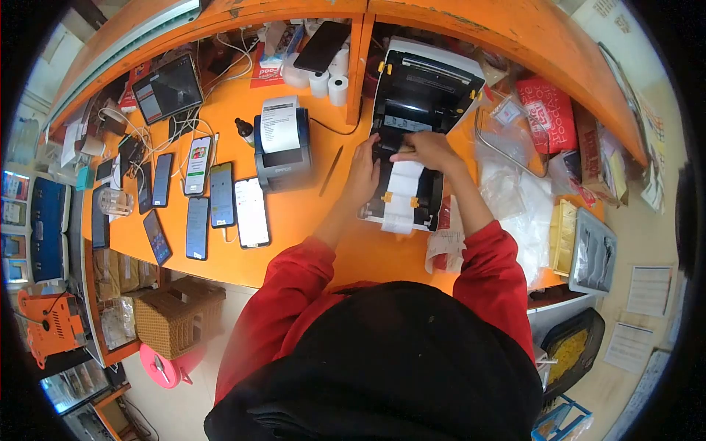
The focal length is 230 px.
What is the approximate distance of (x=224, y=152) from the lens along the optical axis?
525mm

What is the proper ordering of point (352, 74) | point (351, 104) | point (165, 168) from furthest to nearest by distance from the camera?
point (165, 168), point (351, 104), point (352, 74)

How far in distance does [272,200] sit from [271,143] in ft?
0.451

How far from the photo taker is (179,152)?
0.515 meters

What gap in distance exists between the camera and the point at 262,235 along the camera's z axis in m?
0.509

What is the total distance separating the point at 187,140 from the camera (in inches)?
20.26

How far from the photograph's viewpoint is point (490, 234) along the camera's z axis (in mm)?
308

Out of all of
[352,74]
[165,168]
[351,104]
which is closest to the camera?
[352,74]

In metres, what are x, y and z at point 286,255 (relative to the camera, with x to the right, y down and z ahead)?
(-0.102, 0.061, 0.367)

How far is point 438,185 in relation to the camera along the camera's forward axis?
0.458m

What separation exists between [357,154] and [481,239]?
27.5 cm

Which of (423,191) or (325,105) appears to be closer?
(423,191)

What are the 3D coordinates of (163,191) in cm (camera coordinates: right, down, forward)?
(-53.5, -8.0, 49.6)

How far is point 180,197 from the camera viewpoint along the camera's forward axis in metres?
0.506

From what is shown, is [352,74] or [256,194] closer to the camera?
[352,74]

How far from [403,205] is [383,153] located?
0.383 feet

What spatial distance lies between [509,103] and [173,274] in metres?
1.894

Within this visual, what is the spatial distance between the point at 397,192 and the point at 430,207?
0.253 feet

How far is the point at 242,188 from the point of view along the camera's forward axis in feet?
1.677

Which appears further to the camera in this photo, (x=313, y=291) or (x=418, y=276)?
(x=418, y=276)

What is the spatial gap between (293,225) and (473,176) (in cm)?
48.7

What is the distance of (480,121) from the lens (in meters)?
0.545

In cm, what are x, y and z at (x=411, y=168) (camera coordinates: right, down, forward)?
(12.9, -10.3, 44.2)
